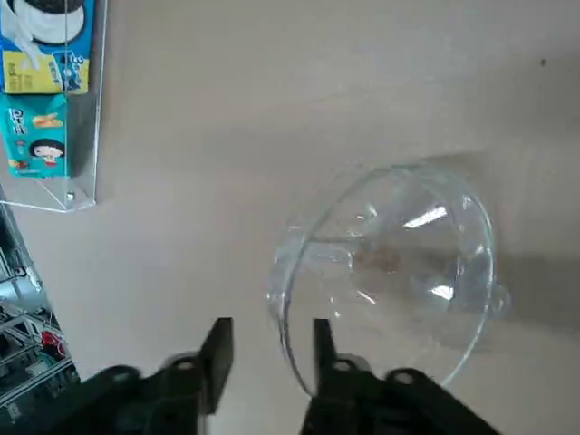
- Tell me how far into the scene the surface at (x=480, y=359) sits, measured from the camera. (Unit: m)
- 0.203 m
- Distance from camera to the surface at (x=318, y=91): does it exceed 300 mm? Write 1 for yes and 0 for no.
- 0
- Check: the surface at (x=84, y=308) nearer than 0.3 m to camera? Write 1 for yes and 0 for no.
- 0
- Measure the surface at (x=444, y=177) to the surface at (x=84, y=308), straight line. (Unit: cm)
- 51.2 cm
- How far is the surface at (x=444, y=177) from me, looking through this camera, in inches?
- 7.2 in
